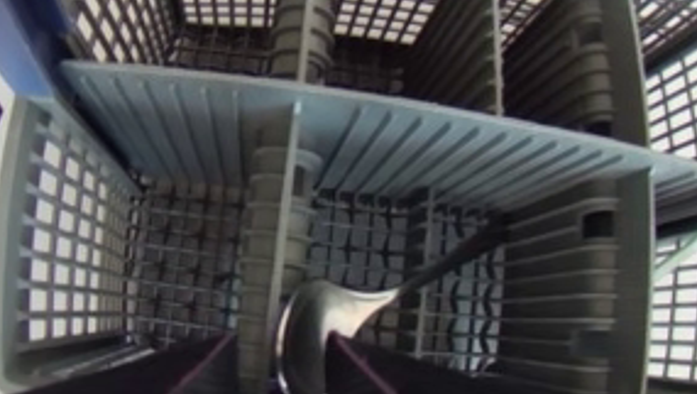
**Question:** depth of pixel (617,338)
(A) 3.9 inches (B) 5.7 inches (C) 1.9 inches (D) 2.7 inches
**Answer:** B

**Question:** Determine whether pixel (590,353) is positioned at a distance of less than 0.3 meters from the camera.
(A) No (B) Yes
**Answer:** B

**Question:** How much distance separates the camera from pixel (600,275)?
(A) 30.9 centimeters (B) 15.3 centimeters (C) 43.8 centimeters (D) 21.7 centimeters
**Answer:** B

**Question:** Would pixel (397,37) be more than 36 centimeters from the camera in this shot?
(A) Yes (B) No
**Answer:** B

